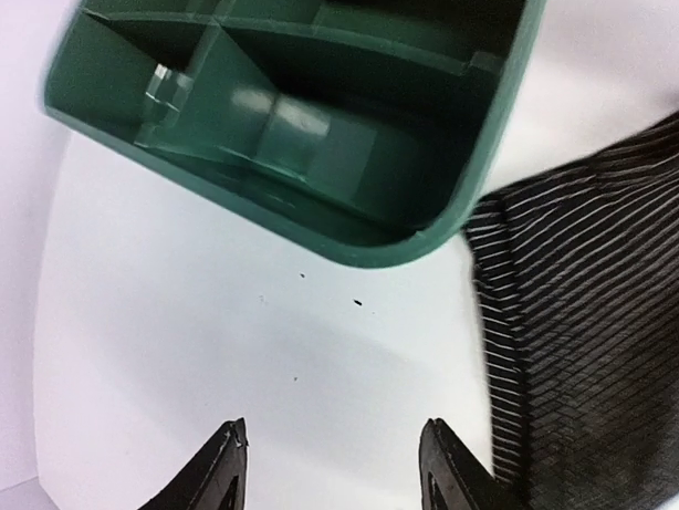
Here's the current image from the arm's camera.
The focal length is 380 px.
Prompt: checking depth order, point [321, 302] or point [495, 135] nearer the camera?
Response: point [495, 135]

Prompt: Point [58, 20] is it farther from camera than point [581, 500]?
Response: yes

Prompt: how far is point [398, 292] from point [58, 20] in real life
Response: around 0.376 metres

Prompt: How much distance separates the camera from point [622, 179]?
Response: around 0.143 metres

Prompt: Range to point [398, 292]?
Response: around 0.182 metres

